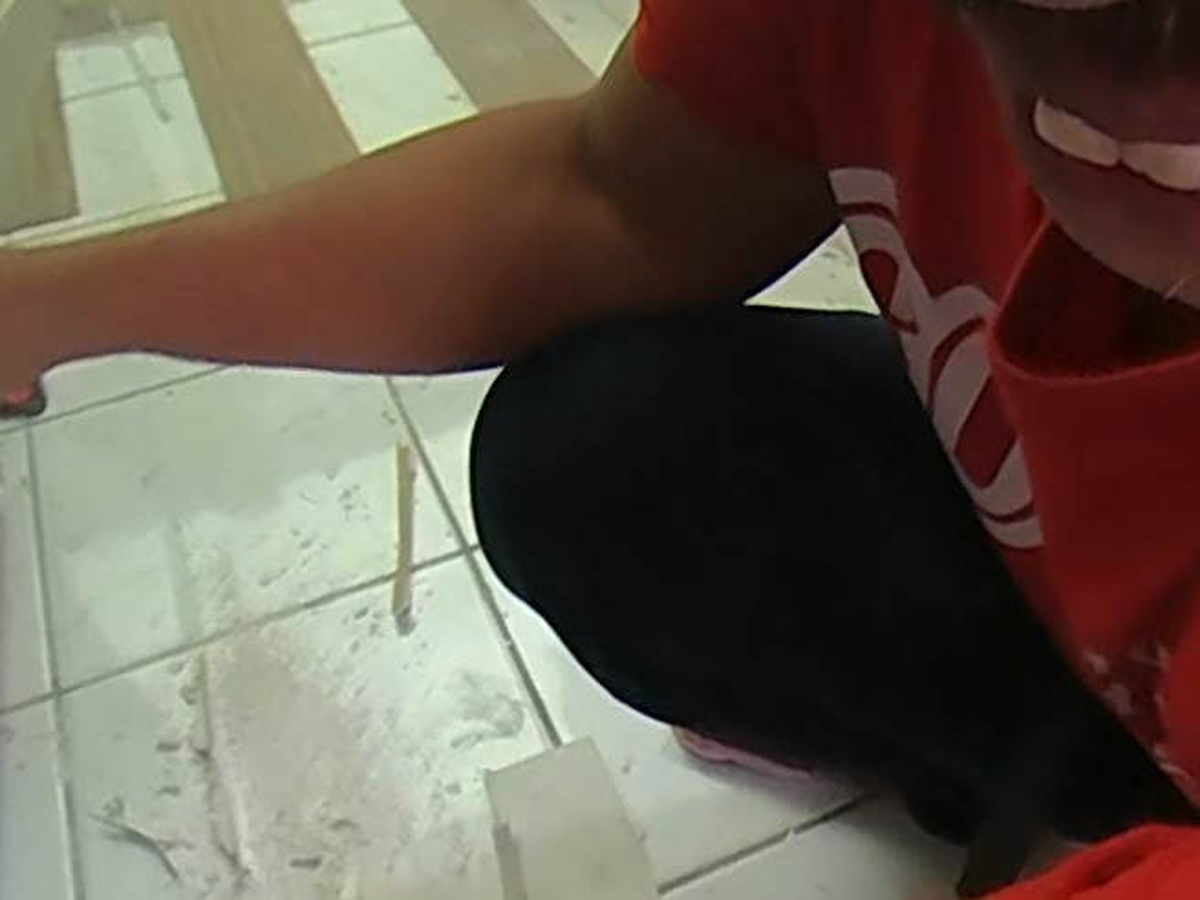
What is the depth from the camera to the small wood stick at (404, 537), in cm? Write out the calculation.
Opposite edges: (405, 444), (402, 635)
True span across the line of sight: about 15.0 cm
Apparent span = sqrt((405 - 402)^2 + (635 - 444)^2) = 191 px
Focal length: about 1160 px
Depth = focal length * true span / apparent span = 1160 * 15.0 / 191 = 91.1 cm
